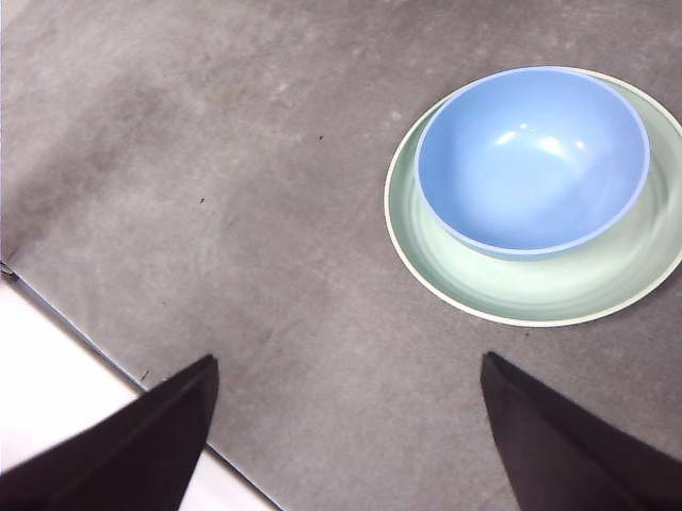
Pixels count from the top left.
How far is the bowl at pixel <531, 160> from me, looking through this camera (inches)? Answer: The camera is 14.1 inches from the bowl at pixel <531, 160>.
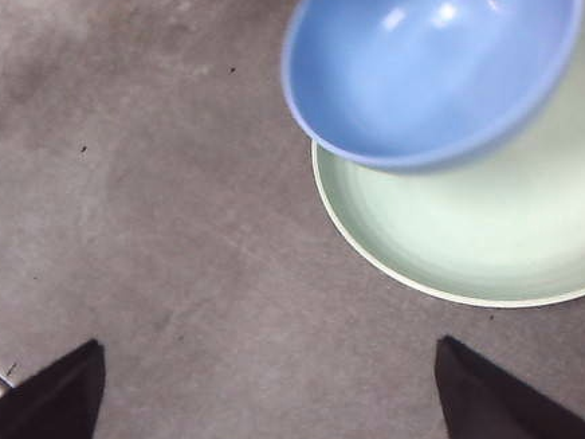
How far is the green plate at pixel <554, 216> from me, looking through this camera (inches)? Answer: The camera is 12.8 inches from the green plate at pixel <554, 216>.
